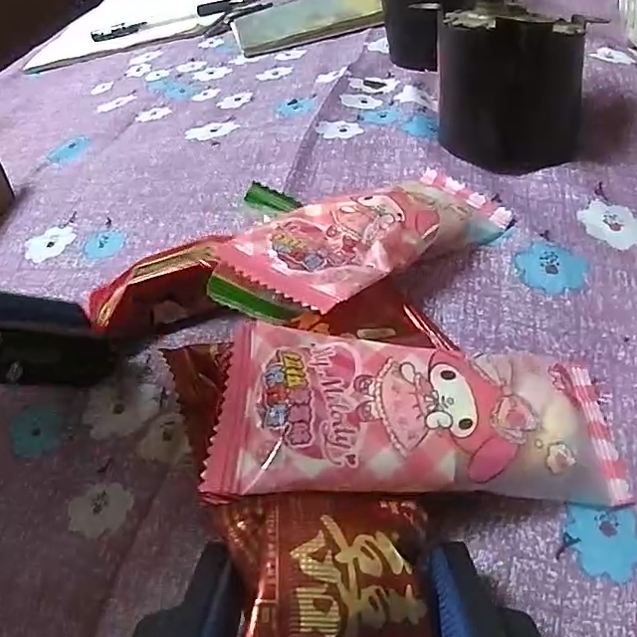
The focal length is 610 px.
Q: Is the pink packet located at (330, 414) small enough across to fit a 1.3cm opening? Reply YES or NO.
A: NO.
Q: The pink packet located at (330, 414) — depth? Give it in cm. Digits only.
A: 12.0
